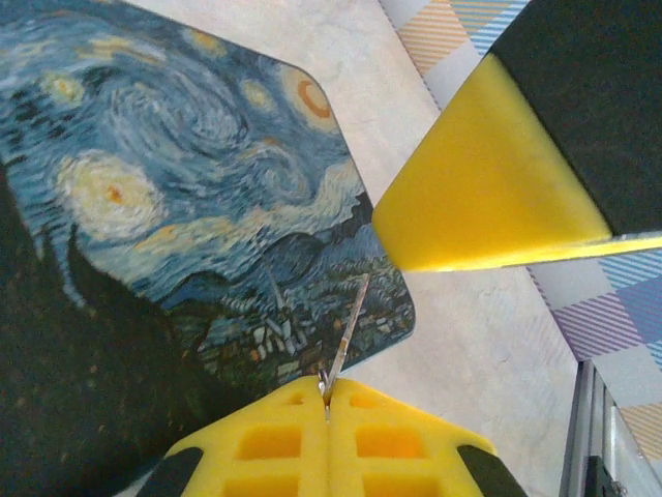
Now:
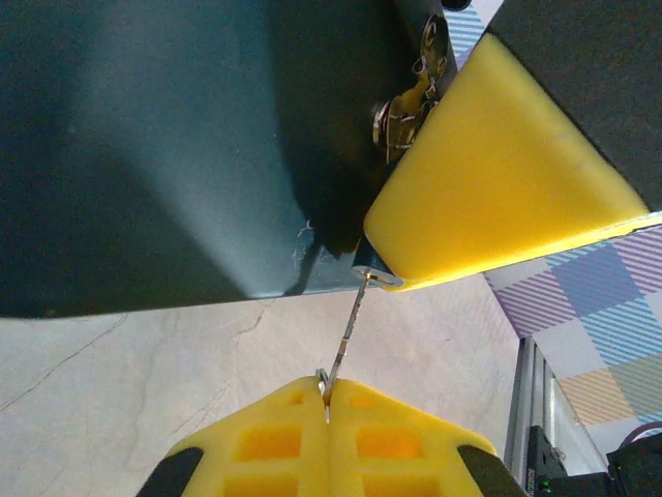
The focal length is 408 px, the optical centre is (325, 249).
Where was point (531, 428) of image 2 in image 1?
[589, 458]
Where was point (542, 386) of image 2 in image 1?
[602, 414]
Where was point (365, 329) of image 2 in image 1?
[423, 348]
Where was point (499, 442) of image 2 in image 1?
[555, 471]
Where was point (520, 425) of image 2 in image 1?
[578, 454]
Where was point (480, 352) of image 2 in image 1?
[536, 375]
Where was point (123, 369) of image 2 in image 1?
hidden
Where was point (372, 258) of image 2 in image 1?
moved
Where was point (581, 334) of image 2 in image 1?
[647, 362]
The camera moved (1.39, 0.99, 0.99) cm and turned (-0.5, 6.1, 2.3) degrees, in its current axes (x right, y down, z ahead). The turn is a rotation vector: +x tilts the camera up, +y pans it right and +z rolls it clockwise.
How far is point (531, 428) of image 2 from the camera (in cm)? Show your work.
In image 1: (589, 458)
Lens distortion: small
Corrected for the turn = (589, 458) rotated by (0.5, -6.1, -2.3) degrees = (538, 432)
Disparity in x = 538 - 531 = 7 px, too small to triangulate
Estimated depth: about 46.6 cm
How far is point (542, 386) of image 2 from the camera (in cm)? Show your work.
In image 1: (602, 414)
Lens distortion: small
Corrected for the turn = (602, 414) rotated by (0.5, -6.1, -2.3) degrees = (548, 390)
Disparity in x = 548 - 542 = 6 px, too small to triangulate
Estimated depth: about 58.2 cm
